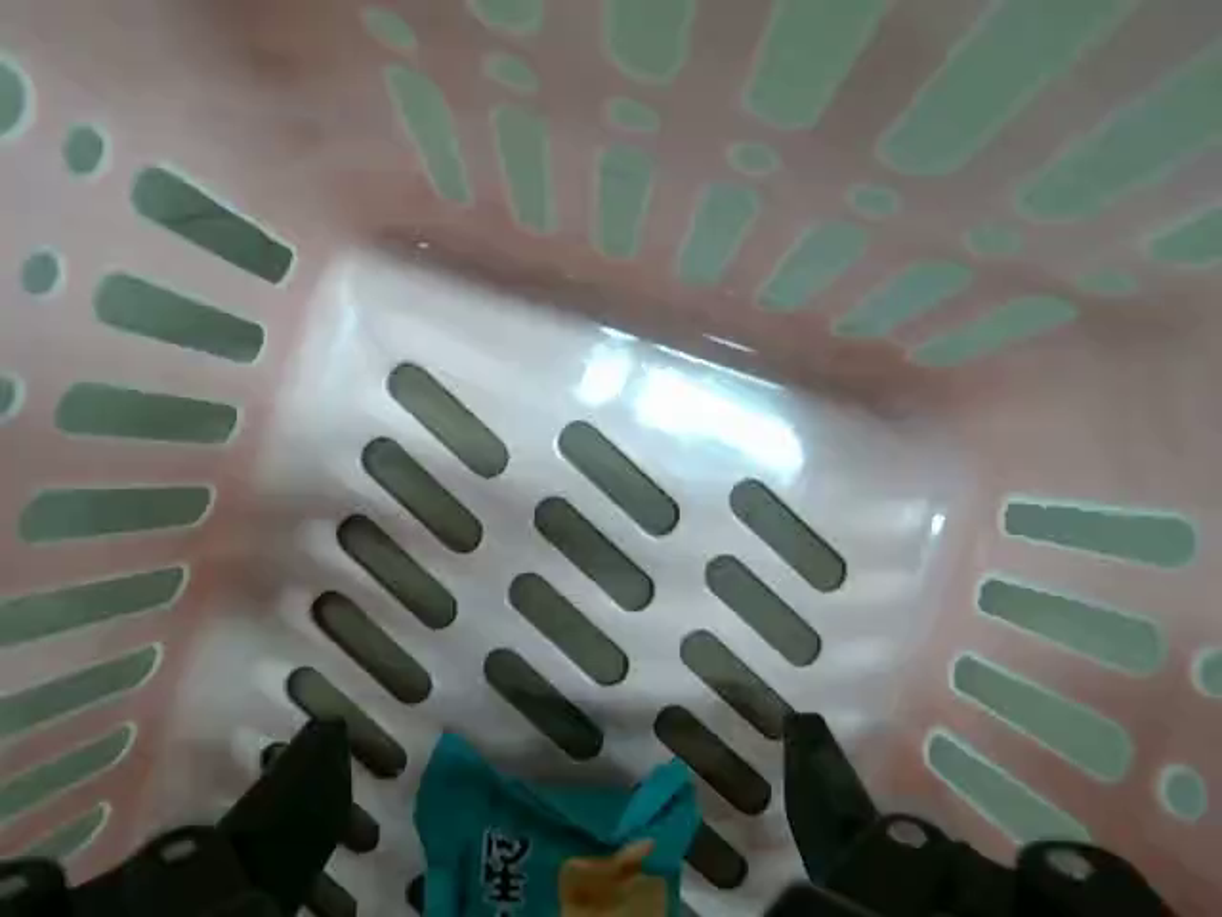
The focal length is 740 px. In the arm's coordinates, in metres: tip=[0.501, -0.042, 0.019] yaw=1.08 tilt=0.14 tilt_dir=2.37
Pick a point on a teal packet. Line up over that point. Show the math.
Teal packet: at (556, 831)
Spot straight below the gripper: (574, 700)
Error right in the picture ≈ -0.002 m
Error up in the picture ≈ -0.015 m
Picture right, in the arm's axes = (cos(yaw), sin(yaw)) = (cos(1.08), sin(1.08)) = (0.471, 0.882)
Picture up, in the arm's axes = (-sin(yaw), cos(yaw)) = (-0.882, 0.471)
Move = error right × picture right + error up × picture up = -0.002 × (0.471, 0.882) + (-0.015) × (-0.882, 0.471) = (0.012, -0.009) m
Goal = tip + move = (0.501, -0.042) + (0.012, -0.009) = (0.513, -0.051) m
Length of the move = √(0.012² + (-0.009)²) = 0.015 m
Lined up already (within 0.02 m)? 0.015 < 0.02, so yes
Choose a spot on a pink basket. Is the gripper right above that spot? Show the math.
Pink basket: at (631, 392)
Spot straight below the gripper: (574, 700)
Error right in the picture ≈ 0.013 m
Error up in the picture ≈ 0.071 m
Picture right, in the arm's axes = (cos(yaw), sin(yaw)) = (cos(1.08), sin(1.08)) = (0.471, 0.882)
Picture up, in the arm's axes = (-sin(yaw), cos(yaw)) = (-0.882, 0.471)
Move = error right × picture right + error up × picture up = 0.013 × (0.471, 0.882) + 0.071 × (-0.882, 0.471) = (-0.056, 0.045) m
Goal = tip + move = (0.501, -0.042) + (-0.056, 0.045) = (0.445, 0.003) m
Length of the move = √((-0.056)² + 0.045²) = 0.072 m
Lined up (within 0.02 m)? 0.072 ≥ 0.02, so no
